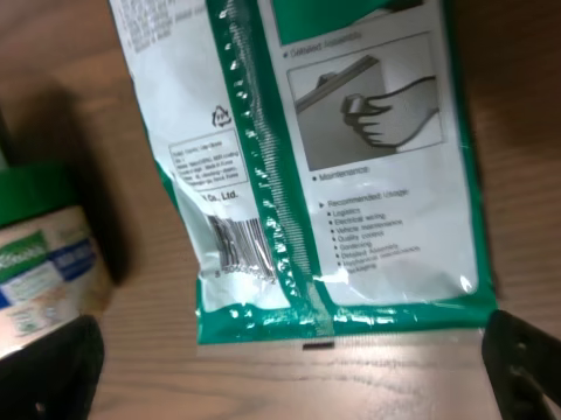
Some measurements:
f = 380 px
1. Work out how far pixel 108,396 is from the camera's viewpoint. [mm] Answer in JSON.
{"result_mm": 261}
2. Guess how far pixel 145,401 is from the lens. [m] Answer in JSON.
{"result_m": 0.250}
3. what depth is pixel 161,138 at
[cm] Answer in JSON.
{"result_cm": 17.0}
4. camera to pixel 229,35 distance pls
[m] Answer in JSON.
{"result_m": 0.144}
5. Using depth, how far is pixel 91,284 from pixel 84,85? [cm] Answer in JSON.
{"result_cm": 10.1}
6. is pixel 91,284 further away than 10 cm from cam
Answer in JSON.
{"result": true}
